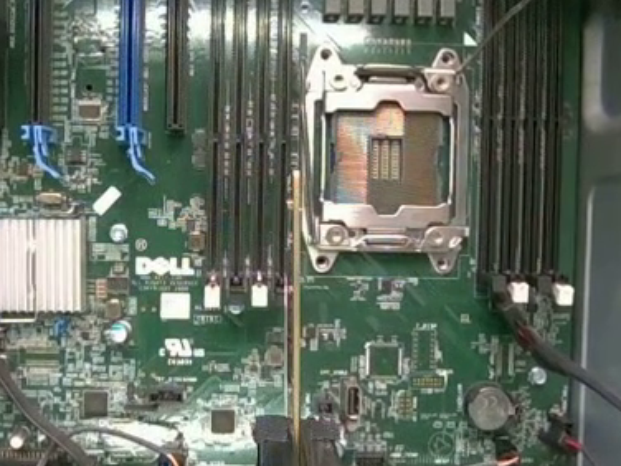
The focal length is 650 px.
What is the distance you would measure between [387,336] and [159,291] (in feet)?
0.35

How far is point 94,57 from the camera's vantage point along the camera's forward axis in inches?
11.36

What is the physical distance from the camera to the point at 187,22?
29.1cm

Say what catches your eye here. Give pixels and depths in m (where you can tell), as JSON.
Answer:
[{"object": "ram", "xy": [298, 316]}, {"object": "finned silver heat sink", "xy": [32, 265], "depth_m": 0.282}, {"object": "green motherboard", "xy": [175, 316], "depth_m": 0.294}, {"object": "open metal-framed CPU socket", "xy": [388, 157], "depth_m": 0.303}]

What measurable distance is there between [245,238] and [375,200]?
0.204 feet

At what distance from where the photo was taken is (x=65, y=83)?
28.7 cm

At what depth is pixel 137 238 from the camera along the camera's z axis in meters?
0.29

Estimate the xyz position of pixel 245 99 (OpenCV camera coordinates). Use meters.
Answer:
(-0.030, -0.060, 0.295)

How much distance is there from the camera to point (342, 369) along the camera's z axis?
0.30 metres

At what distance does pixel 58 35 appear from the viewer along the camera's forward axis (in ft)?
0.94

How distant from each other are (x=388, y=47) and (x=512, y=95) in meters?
0.06

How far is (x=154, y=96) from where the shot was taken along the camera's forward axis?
29.2 centimetres

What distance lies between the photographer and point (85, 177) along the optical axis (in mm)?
289

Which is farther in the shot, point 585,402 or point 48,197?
point 585,402

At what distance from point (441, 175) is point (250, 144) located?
0.293 ft

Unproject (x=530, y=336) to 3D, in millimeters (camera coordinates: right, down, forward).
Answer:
(93, 44, 282)
